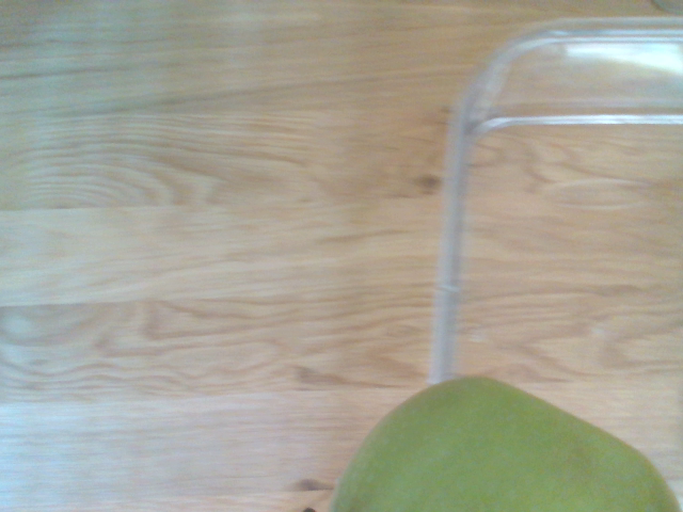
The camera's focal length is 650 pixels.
Question: So how far away from us is point <89, 232> in this picture?
Answer: roughly 352 millimetres

Question: How far from the camera would you say point <296, 216> is?
Answer: roughly 354 millimetres

Question: Report the point-to-point distance between point <159, 170> and point <441, 141>.
Answer: roughly 155 millimetres

Question: Could you tell me how far apart point <319, 490> and point <296, 216> really are?
Answer: roughly 147 millimetres

Question: Can you tell how far point <319, 490> is from the camera?
Answer: roughly 347 millimetres

Question: Give me the depth of point <159, 170>.
Answer: roughly 354 millimetres

